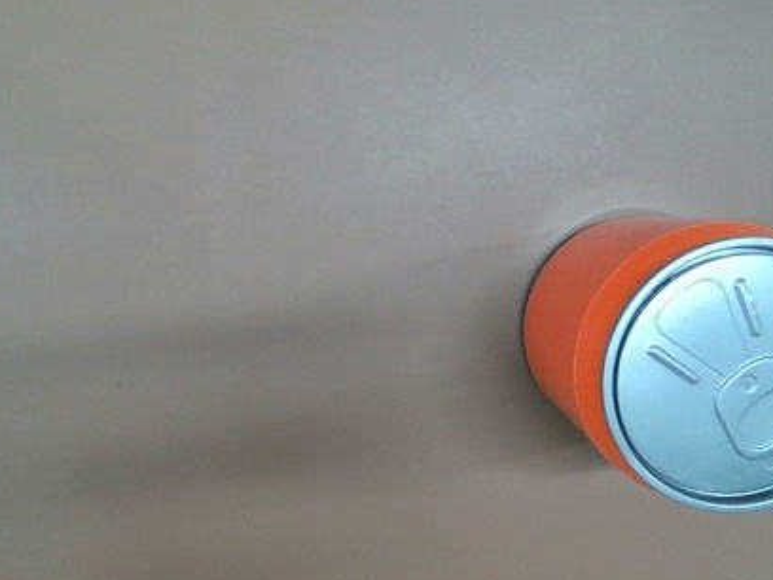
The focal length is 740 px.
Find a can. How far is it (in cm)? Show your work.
Pixel: (711, 351)
Edge pixels: (638, 481), (764, 228)
Apparent span = sqrt((764 - 638)**2 + (481 - 228)**2) = 283 px
True span ~ 16.2 cm
Distance = focal length * true span / apparent span = 740 * 16.2 / 283 = 42.4 cm
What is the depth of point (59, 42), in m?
0.581
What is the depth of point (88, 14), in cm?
57.7
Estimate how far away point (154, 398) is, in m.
0.638
